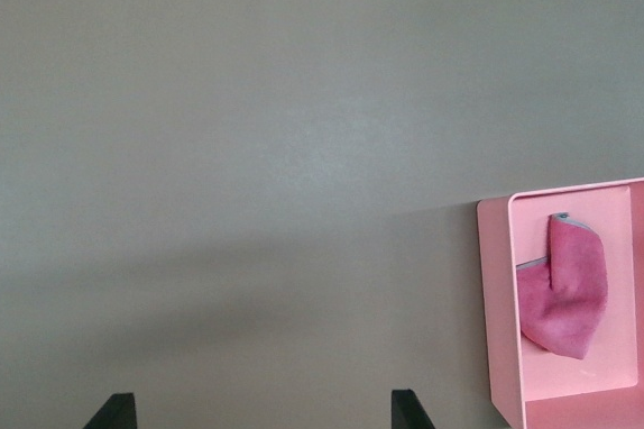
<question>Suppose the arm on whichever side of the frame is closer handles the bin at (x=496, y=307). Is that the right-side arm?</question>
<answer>yes</answer>
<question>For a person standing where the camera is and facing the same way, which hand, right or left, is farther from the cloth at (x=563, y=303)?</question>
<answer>left</answer>
